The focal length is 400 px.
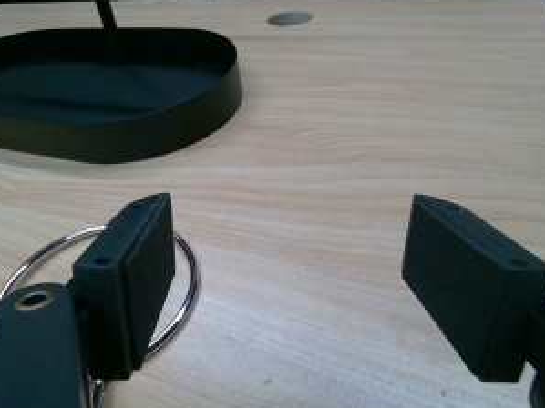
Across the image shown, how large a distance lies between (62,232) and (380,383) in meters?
0.169

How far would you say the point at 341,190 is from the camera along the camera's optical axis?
0.692 feet

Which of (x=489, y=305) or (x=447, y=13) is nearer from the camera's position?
(x=489, y=305)

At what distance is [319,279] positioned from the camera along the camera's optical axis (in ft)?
0.552

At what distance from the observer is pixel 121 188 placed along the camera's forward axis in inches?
8.99

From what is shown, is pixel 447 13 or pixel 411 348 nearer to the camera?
pixel 411 348

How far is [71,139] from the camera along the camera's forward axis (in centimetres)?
24.1

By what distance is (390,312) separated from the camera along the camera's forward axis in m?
0.154

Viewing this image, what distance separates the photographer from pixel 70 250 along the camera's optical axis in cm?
19.3

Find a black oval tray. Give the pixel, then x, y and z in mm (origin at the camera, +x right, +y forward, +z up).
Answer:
(77,90), at (-170, 338, 99)

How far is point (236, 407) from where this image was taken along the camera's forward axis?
13.2 centimetres

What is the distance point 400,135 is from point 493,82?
0.322ft

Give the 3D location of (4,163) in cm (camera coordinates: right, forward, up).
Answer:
(-18.3, 26.1, 2.8)

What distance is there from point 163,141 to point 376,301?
0.523 feet

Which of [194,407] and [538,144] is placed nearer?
[194,407]

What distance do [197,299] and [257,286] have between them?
0.026 metres

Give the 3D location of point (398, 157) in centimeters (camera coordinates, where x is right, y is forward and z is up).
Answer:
(7.1, 22.8, 2.6)

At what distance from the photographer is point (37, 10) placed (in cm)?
57.2

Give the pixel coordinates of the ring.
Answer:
(194, 279)
